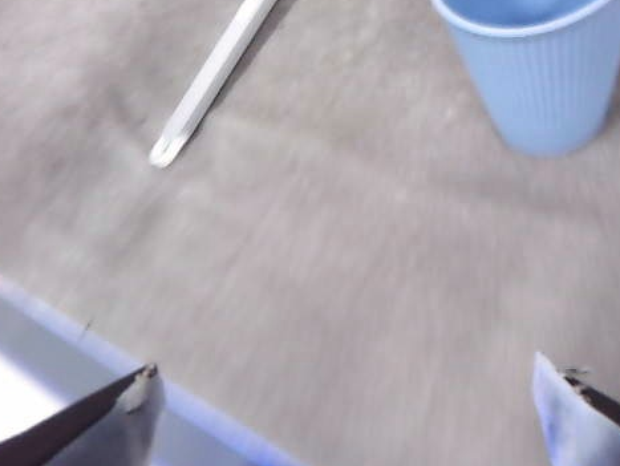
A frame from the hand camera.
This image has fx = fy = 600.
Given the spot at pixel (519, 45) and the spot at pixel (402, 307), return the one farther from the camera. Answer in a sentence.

The spot at pixel (402, 307) is deeper.

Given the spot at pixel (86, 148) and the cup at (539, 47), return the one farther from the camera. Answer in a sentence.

The spot at pixel (86, 148) is deeper.

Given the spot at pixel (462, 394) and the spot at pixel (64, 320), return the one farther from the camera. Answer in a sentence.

The spot at pixel (64, 320) is deeper.

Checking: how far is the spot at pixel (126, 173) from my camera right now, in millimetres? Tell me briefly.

Estimated at 432mm.

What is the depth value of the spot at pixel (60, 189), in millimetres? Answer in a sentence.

It's about 453mm away.

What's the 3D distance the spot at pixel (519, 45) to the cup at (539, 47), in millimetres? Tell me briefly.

Somewhere around 7mm.

